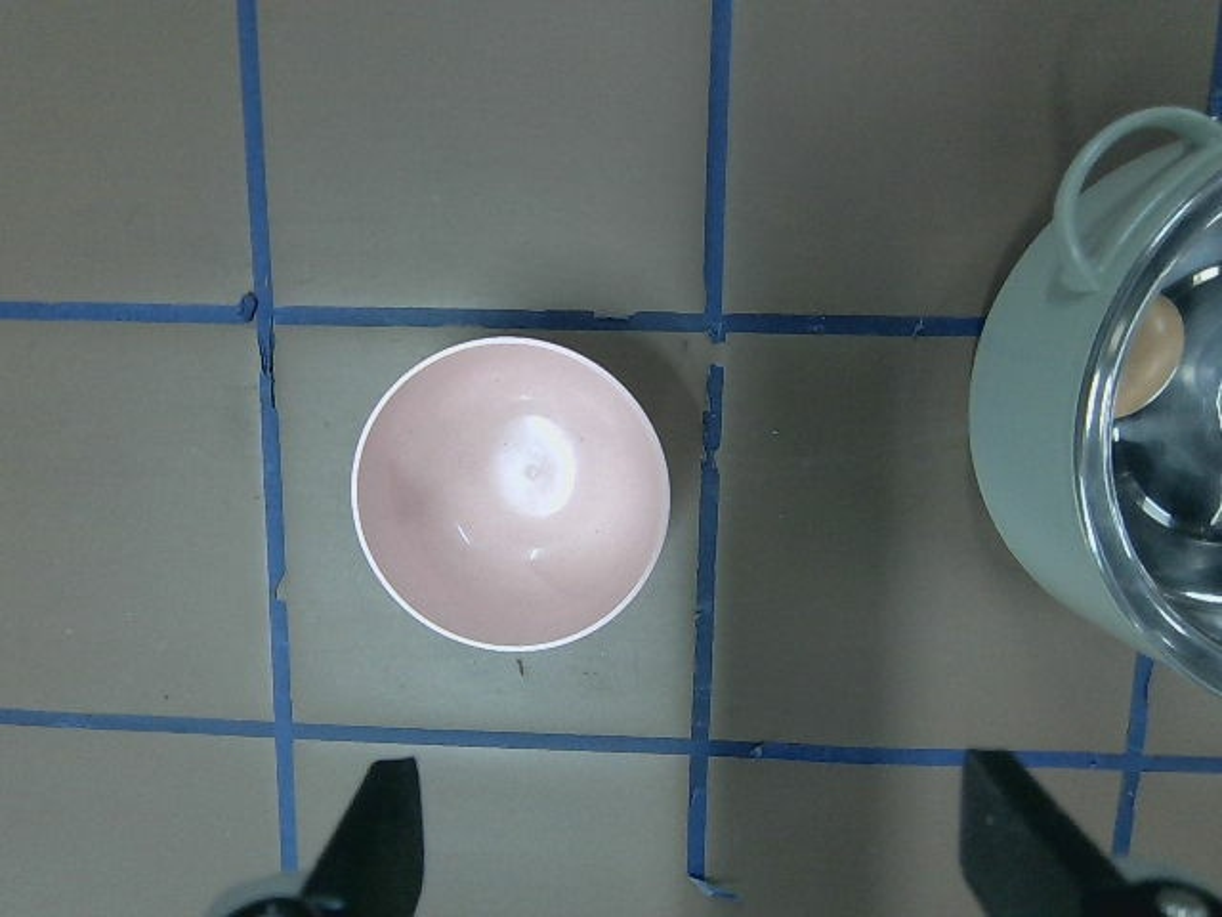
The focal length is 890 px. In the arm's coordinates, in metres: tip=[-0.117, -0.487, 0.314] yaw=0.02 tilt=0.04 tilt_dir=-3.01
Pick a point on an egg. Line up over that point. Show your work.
Egg: at (1156, 352)
Where the gripper would land: (670, 523)
Gap right in the picture ≈ 0.205 m
Gap up in the picture ≈ 0.073 m
Picture right, in the arm's axes = (cos(yaw), sin(yaw)) = (cos(0.02), sin(0.02)) = (1.000, 0.020)
Picture up, in the arm's axes = (-sin(yaw), cos(yaw)) = (-0.020, 1.000)
Move = gap right · picture right + gap up · picture up = 0.205 · (1.000, 0.020) + 0.073 · (-0.020, 1.000) = (0.204, 0.077) m
Target = tip + move = (-0.117, -0.487) + (0.204, 0.077) = (0.087, -0.410) m
Distance to move = √(0.204² + 0.077²) = 0.218 m
Lined up before the move (within 0.02 m)? 0.218 ≥ 0.02, so no
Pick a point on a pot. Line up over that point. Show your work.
Pot: at (1100, 497)
Where the gripper would land: (670, 523)
Gap right in the picture ≈ 0.161 m
Gap up in the picture ≈ 0.020 m
Picture right, in the arm's axes = (cos(yaw), sin(yaw)) = (cos(0.02), sin(0.02)) = (1.000, 0.020)
Picture up, in the arm's axes = (-sin(yaw), cos(yaw)) = (-0.020, 1.000)
Move = gap right · picture right + gap up · picture up = 0.161 · (1.000, 0.020) + 0.020 · (-0.020, 1.000) = (0.161, 0.023) m
Target = tip + move = (-0.117, -0.487) + (0.161, 0.023) = (0.044, -0.464) m
Distance to move = √(0.161² + 0.023²) = 0.163 m
Lined up before the move (within 0.02 m)? 0.163 ≥ 0.02, so no
